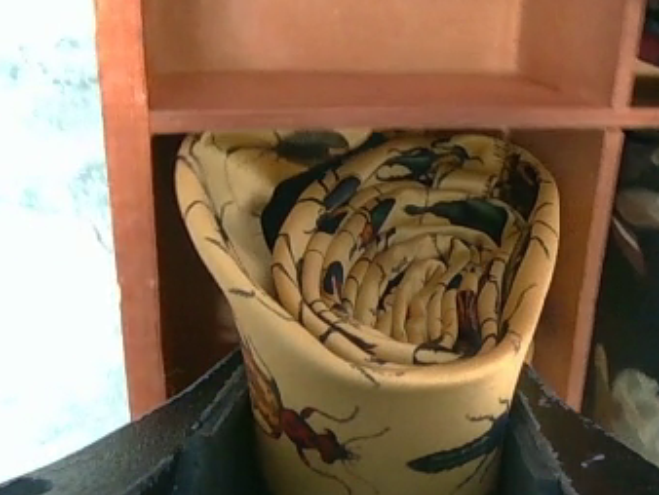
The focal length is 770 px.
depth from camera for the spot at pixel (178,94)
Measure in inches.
approximately 5.5 in
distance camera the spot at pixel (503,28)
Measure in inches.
approximately 6.8 in
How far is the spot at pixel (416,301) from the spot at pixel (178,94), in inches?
approximately 2.2 in
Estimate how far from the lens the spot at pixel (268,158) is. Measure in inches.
approximately 5.1 in
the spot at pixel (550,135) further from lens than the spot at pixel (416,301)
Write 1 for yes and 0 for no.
1
